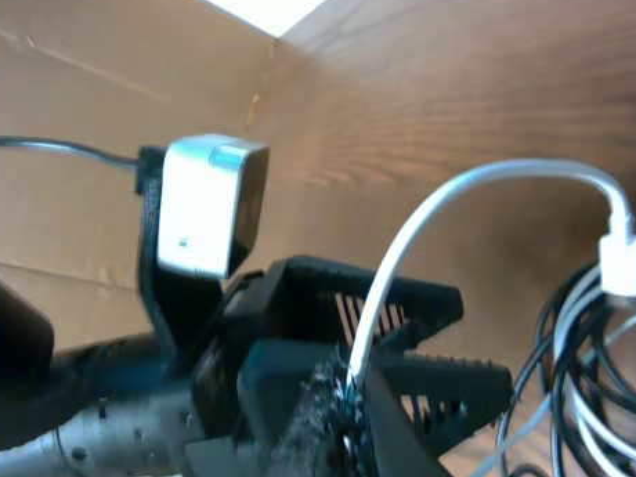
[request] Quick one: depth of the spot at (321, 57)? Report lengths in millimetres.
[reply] approximately 718 millimetres
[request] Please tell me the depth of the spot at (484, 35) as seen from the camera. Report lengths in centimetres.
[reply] approximately 38.9 centimetres
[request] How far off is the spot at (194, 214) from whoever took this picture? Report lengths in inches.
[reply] approximately 5.5 inches
